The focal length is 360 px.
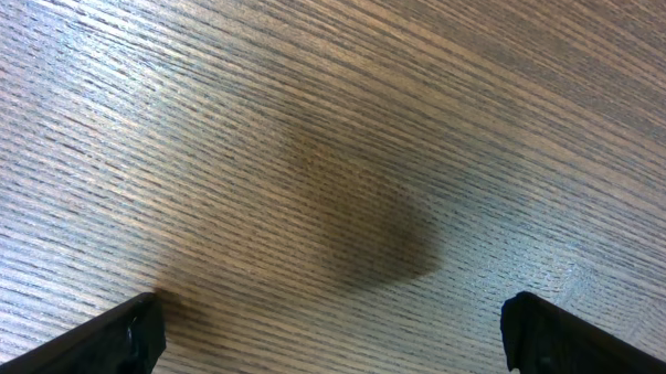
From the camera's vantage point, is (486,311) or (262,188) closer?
(262,188)

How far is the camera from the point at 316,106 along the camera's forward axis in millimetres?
98

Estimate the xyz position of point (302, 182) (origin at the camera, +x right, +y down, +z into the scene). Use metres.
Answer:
(-0.009, -0.001, 0.101)

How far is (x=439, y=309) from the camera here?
116 millimetres

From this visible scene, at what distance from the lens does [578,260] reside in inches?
4.81

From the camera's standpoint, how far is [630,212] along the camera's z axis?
0.122m

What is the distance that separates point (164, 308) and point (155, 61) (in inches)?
2.63

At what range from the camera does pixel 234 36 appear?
0.091 metres

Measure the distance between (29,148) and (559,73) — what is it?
0.148 metres

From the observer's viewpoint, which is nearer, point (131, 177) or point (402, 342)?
point (131, 177)

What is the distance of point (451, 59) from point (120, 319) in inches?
4.19

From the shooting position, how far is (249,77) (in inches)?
3.68

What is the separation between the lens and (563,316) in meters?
0.076

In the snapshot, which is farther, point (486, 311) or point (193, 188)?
point (486, 311)

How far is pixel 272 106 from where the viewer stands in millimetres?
96

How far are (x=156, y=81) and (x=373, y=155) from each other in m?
0.060

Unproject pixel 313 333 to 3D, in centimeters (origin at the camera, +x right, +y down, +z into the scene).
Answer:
(-0.6, 4.5, 11.0)

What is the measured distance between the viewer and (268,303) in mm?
106

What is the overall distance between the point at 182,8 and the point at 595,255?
150 mm

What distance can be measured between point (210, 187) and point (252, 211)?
0.043 ft

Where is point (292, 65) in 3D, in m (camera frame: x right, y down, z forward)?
(-0.011, -0.032, 0.095)
